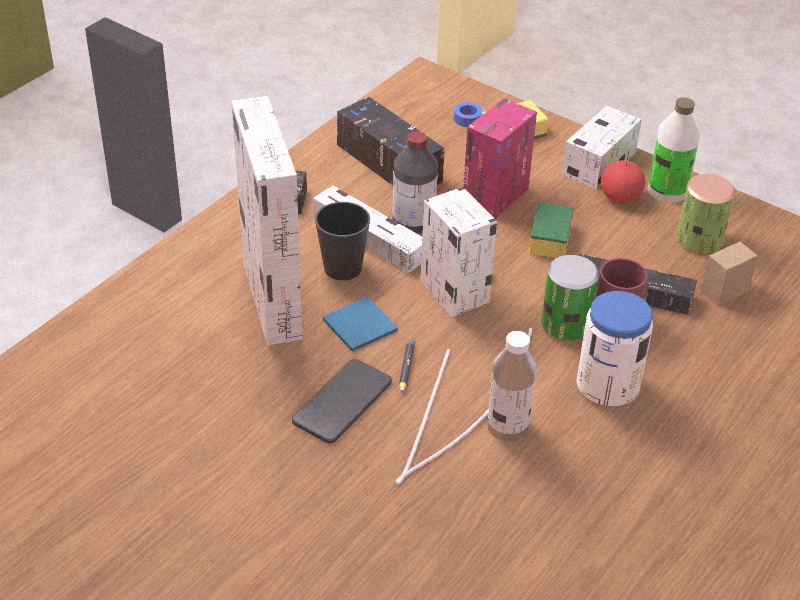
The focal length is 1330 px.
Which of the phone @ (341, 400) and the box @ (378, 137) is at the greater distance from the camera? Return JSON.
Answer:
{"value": "box"}
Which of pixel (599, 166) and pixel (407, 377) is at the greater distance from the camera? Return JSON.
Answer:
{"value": "pixel (599, 166)"}
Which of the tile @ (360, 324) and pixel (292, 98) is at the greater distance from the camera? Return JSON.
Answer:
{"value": "pixel (292, 98)"}
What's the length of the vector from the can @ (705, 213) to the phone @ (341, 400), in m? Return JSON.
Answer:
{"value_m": 0.65}
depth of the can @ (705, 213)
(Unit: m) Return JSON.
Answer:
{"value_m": 2.05}
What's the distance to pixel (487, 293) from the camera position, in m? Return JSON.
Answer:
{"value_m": 2.00}
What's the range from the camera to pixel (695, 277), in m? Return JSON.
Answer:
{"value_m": 2.07}
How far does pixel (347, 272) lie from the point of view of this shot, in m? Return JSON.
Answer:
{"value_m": 2.03}
